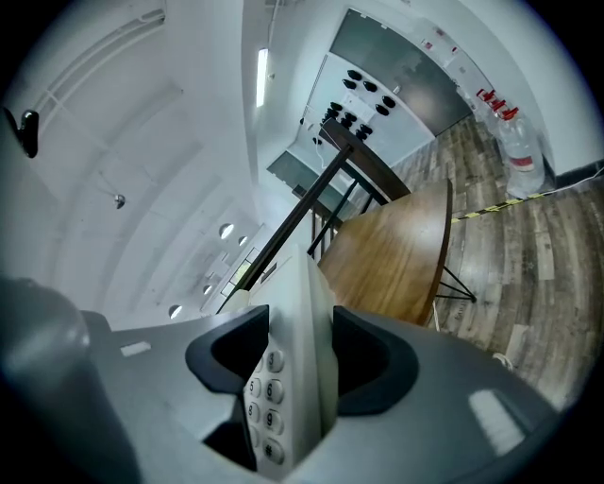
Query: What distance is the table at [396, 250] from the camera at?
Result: 38 centimeters
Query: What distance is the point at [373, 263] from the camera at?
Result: 45 centimeters
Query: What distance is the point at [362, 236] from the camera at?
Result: 62 centimeters
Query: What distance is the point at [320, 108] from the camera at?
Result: 281 centimeters
